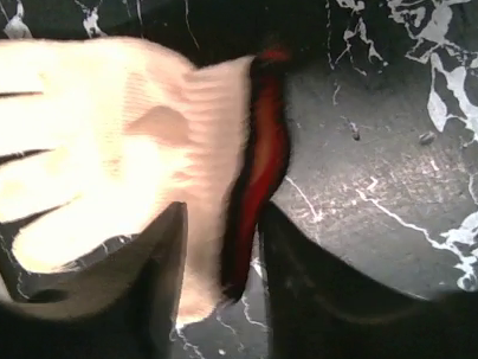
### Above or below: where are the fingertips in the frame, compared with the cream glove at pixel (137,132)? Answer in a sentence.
In the frame, the fingertips are below the cream glove at pixel (137,132).

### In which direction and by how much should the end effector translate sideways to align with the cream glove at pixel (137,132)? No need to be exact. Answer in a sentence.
I'd say 0.04 metres to the left.

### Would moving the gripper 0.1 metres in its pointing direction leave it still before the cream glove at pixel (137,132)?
no

